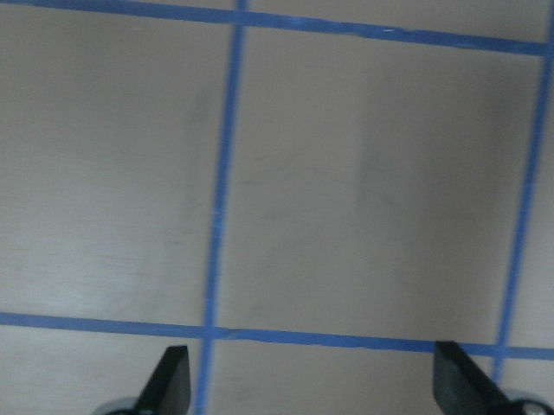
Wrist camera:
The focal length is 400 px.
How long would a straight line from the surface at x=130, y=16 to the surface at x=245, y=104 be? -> Around 4.0 in
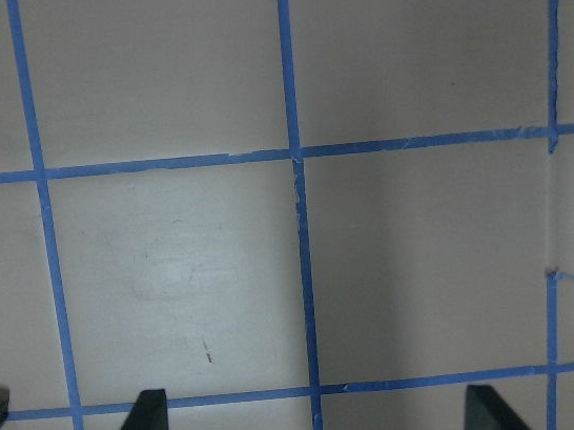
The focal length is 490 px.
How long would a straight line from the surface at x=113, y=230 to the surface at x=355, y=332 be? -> Around 10.1 in
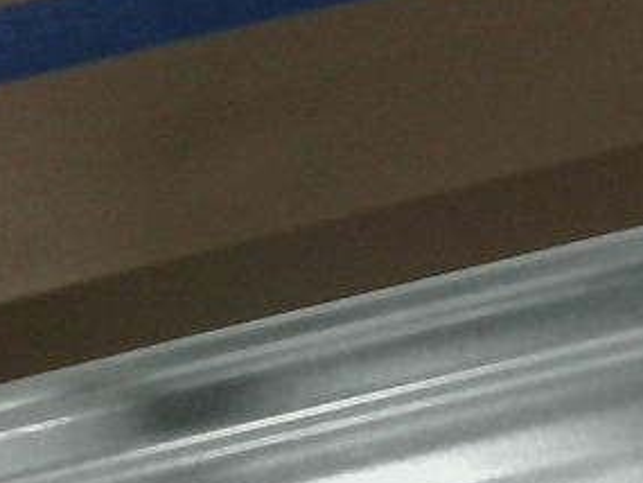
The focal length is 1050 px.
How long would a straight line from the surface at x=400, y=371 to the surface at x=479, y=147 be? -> Around 1.3 in
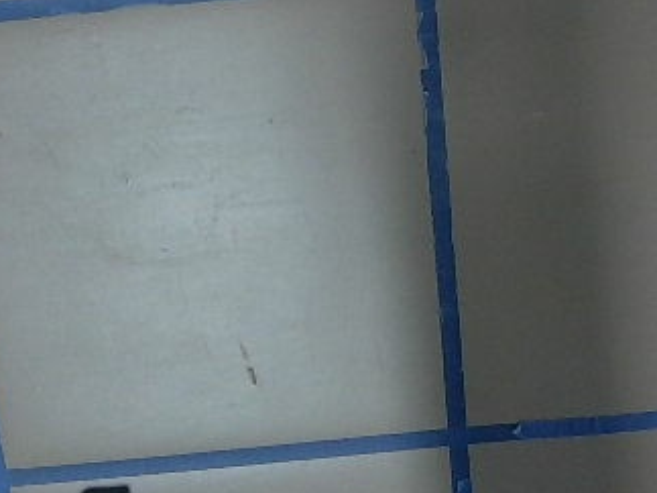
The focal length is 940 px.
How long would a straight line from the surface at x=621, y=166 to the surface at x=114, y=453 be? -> Around 11.7 in
